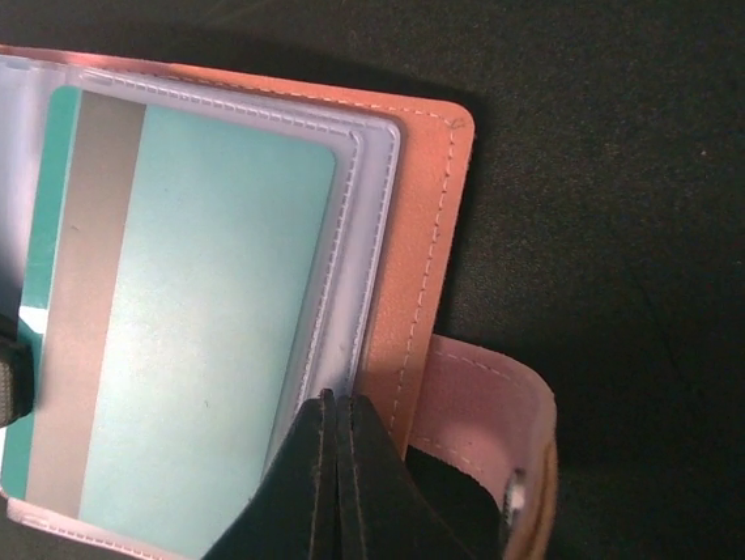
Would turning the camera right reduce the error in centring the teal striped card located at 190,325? no
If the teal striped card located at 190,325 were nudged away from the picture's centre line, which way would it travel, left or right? left
